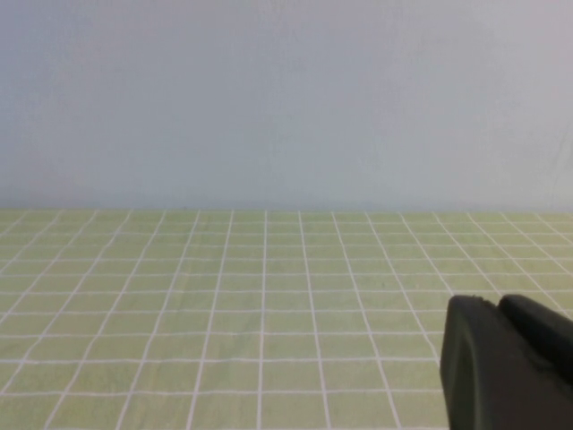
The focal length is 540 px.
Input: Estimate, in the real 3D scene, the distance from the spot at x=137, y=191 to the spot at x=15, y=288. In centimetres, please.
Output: about 23.7 centimetres
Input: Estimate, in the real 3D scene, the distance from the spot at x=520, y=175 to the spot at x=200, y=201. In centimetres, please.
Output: about 45.5 centimetres
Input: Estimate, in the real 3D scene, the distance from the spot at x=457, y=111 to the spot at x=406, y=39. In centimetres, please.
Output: about 12.0 centimetres
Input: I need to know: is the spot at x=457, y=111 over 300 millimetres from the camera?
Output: yes
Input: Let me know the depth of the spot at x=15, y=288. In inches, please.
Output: about 23.2 inches
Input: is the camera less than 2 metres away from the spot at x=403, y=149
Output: yes
